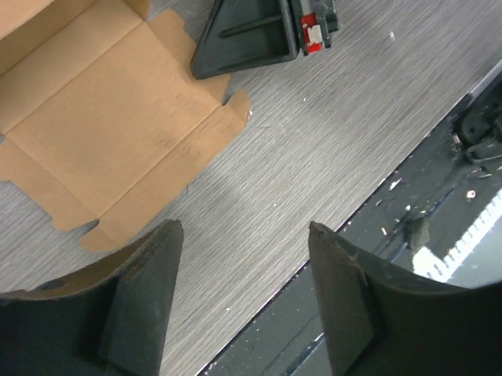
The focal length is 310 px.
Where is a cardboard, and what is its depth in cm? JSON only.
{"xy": [110, 125], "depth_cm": 21.7}
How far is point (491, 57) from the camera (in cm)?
31.9
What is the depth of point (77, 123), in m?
0.211
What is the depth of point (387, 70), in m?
0.282
